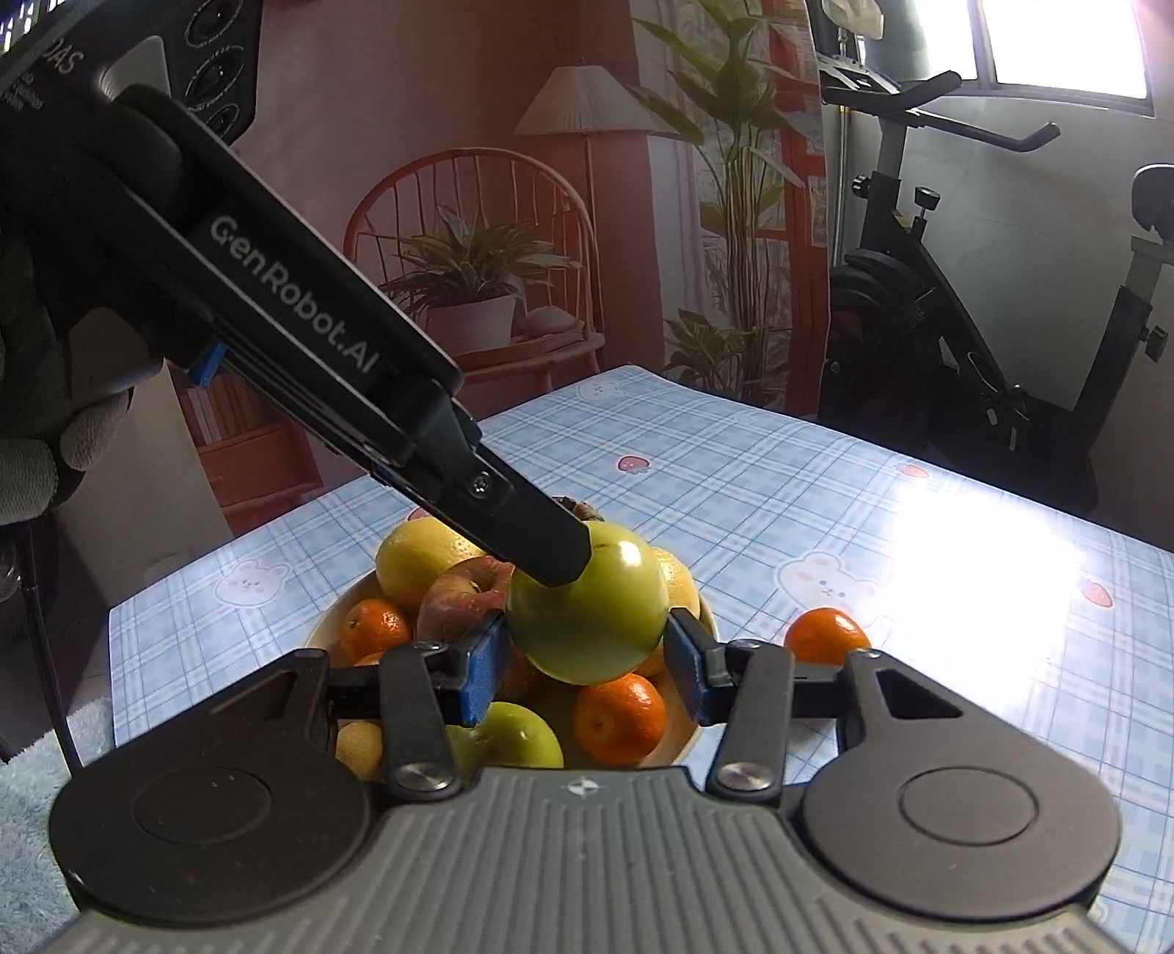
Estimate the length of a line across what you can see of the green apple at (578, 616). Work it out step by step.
Actual size ≈ 3.8 cm
Edges: (525, 654), (657, 561)
Apparent size = √((657 - 525)² + (654 - 561)²) = 161 px
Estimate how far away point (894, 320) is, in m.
0.929
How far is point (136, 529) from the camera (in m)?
0.947
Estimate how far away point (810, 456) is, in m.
0.389
